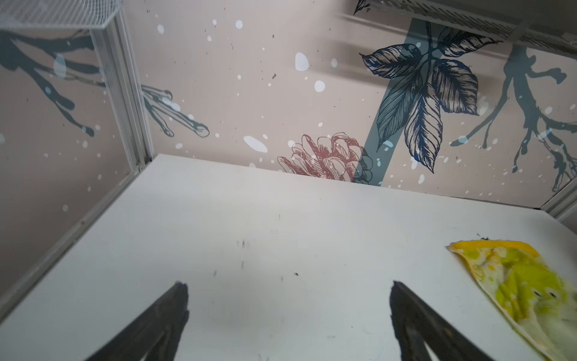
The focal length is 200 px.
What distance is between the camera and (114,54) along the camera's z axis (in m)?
0.376

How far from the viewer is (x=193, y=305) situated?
0.258 m

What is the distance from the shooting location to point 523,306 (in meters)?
0.333

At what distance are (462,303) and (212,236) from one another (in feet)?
1.389

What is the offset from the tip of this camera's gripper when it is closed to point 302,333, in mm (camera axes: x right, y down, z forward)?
(19, 136, 162)

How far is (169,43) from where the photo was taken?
15.41 inches

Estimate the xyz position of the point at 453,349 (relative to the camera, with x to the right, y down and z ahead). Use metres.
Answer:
(0.050, 0.048, 0.060)

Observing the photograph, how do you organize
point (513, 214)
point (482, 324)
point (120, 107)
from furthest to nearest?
point (513, 214)
point (120, 107)
point (482, 324)

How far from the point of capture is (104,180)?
416 mm

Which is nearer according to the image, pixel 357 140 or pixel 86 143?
pixel 86 143

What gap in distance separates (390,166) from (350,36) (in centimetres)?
32.8

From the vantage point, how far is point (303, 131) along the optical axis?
50.3 centimetres

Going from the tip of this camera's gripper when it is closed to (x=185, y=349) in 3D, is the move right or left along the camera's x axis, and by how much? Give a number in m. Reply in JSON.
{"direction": "left", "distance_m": 0.113}

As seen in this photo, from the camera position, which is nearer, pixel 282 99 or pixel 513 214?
pixel 282 99

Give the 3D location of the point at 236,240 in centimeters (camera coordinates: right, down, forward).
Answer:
(-8.6, 10.2, 34.4)

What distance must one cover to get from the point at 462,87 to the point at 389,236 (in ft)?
1.196

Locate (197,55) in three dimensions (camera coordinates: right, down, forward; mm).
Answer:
(-179, -226, 405)

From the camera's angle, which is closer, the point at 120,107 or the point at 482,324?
the point at 482,324

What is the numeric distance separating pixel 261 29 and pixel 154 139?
34.4 centimetres

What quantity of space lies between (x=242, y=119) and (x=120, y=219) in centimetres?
29.5

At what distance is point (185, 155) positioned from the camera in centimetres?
51.8

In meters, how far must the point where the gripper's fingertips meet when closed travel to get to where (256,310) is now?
0.211

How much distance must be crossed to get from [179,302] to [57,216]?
40.4 centimetres

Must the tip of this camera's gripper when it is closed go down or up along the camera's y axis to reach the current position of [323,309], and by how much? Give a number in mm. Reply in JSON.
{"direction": "down", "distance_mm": 124}

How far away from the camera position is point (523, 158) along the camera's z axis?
0.563 metres

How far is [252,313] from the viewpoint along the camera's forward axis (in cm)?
26.4

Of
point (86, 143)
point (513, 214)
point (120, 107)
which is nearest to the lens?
point (86, 143)
